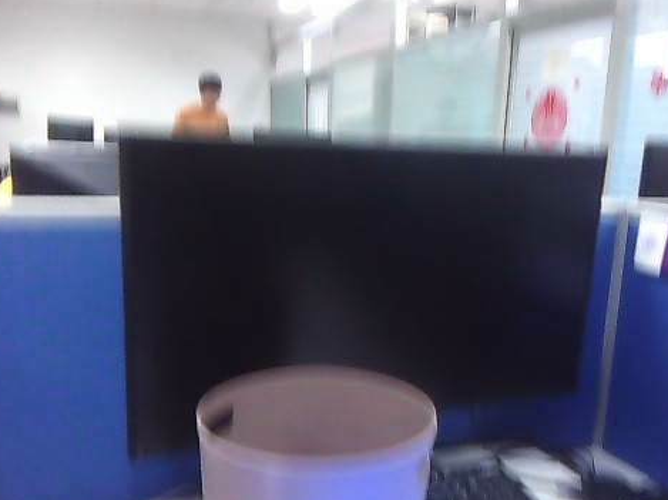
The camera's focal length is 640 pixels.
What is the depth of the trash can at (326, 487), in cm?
50.3
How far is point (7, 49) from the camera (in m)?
5.823
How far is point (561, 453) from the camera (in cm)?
108.3
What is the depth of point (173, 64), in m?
6.309
